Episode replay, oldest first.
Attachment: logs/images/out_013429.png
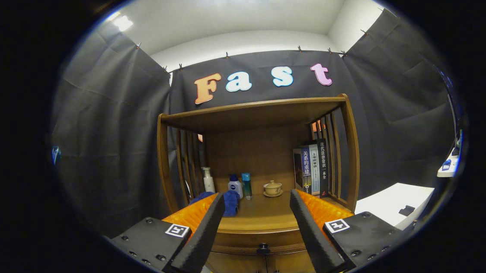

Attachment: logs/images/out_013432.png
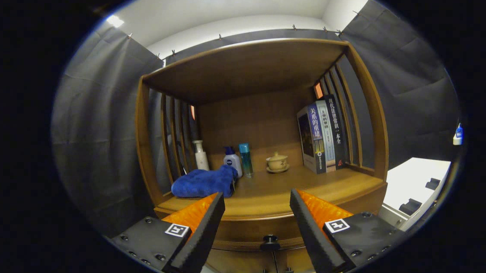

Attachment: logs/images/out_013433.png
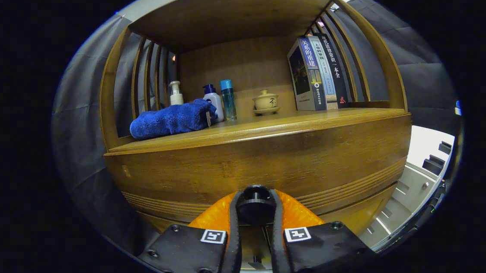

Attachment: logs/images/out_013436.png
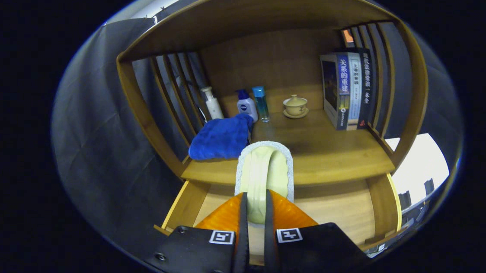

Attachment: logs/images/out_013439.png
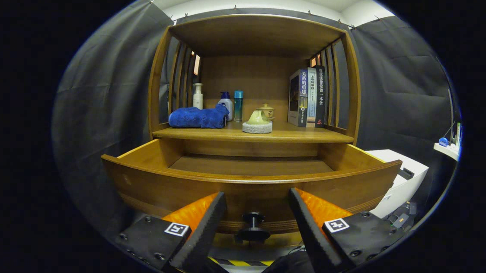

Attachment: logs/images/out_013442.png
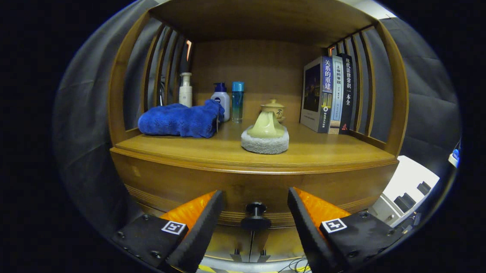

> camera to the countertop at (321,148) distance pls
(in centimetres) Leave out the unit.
20.4
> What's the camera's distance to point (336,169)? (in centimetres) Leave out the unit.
14.3
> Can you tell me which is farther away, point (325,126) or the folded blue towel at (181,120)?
point (325,126)
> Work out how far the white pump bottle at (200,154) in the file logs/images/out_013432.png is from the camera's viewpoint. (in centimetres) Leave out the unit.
55.5
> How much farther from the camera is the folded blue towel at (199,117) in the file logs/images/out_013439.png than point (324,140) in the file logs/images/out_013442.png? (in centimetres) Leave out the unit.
14.1
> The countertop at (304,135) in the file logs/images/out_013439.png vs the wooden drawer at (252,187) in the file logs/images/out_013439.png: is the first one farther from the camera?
Yes
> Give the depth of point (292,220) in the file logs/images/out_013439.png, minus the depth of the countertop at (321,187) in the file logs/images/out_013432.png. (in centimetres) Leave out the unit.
-13.4
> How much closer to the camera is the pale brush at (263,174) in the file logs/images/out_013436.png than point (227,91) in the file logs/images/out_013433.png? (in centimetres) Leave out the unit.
29.7
